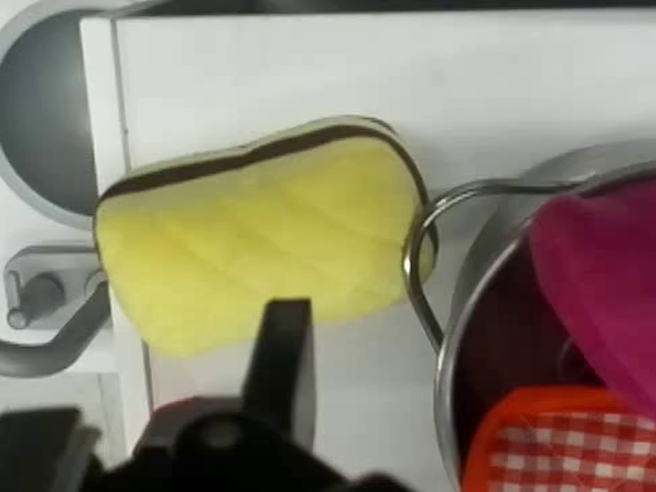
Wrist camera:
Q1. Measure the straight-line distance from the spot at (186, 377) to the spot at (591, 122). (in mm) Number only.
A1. 145

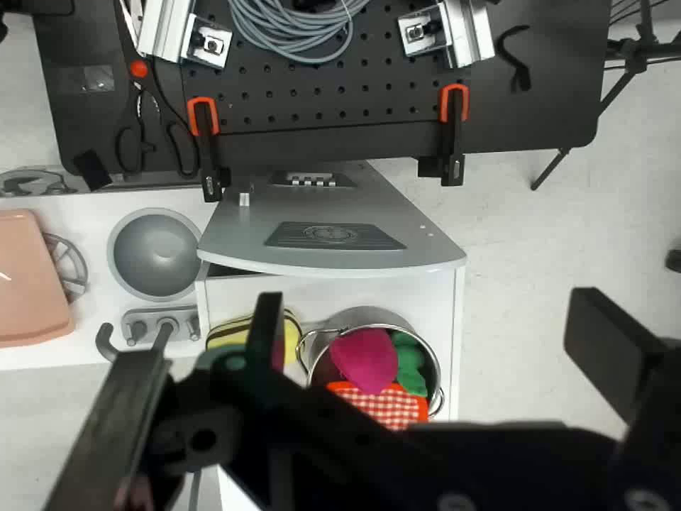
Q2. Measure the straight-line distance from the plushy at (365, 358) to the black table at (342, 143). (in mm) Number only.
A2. 251

